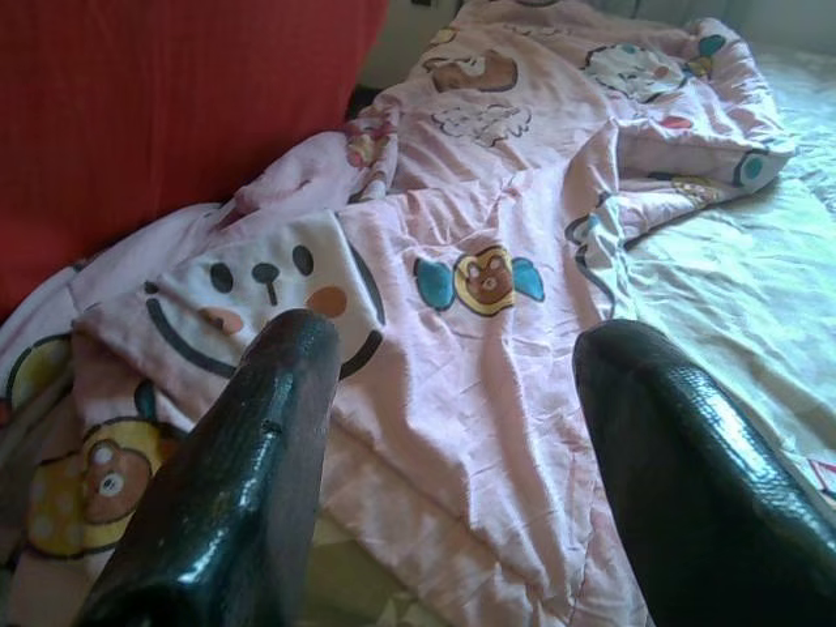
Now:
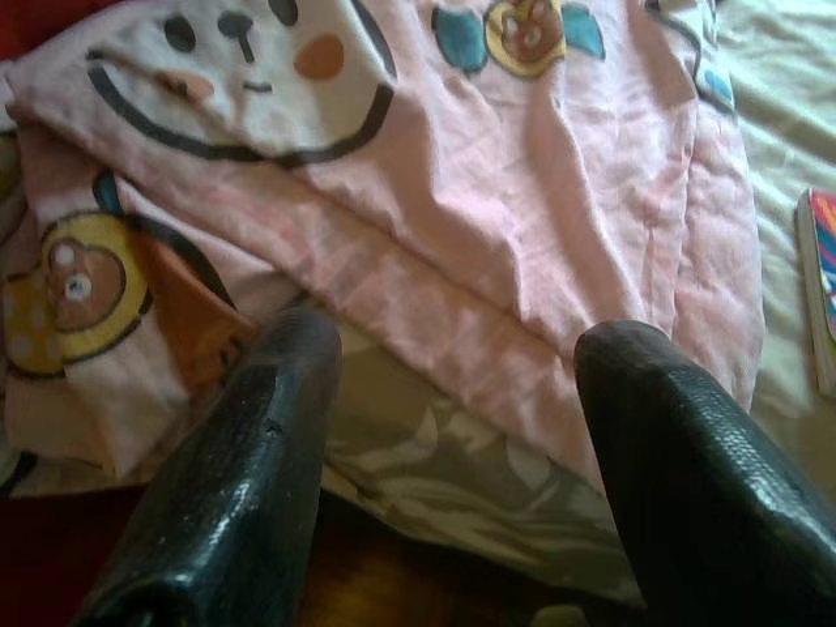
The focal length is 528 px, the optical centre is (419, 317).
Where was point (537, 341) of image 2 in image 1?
[482, 547]
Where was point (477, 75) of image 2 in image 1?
[446, 311]
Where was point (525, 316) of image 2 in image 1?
[473, 526]
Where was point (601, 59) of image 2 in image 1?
[541, 301]
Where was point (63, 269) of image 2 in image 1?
[101, 468]
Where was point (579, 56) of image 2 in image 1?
[524, 300]
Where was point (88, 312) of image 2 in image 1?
[116, 507]
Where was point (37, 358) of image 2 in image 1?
[56, 541]
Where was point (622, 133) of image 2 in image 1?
[555, 366]
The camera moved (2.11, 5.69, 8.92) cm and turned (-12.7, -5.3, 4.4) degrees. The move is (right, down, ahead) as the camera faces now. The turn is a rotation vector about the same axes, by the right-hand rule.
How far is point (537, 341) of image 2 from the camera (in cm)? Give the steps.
Match in image 1: (482, 547)
Lens distortion: small
With the camera's turn undone = (482, 547) rotated by (12.7, 5.3, -4.4) degrees = (539, 414)
Shift in y = 414 − 341 = 73 px
Pixels from centre = 414 − 317 = 97 px
Depth = (focal length × move down − pixels from centre × move ahead) ÷ shift = (528 × 5.69 − 97 × 8.92) ÷ 73 = (3004.32 − 865.24) ÷ 73 = 2139.08 ÷ 73 = 29.3 cm
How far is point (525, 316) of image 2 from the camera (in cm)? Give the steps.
Match in image 1: (473, 526)
Lens distortion: small
With the camera's turn undone = (473, 526) rotated by (12.7, 5.3, -4.4) degrees = (529, 395)
Shift in y = 395 − 316 = 79 px
Pixels from centre = 395 − 317 = 78 px
Depth = (focal length × move down − pixels from centre × move ahead) ÷ shift = (528 × 5.69 − 78 × 8.92) ÷ 79 = (3004.32 − 695.76) ÷ 79 = 2308.56 ÷ 79 = 29.2 cm
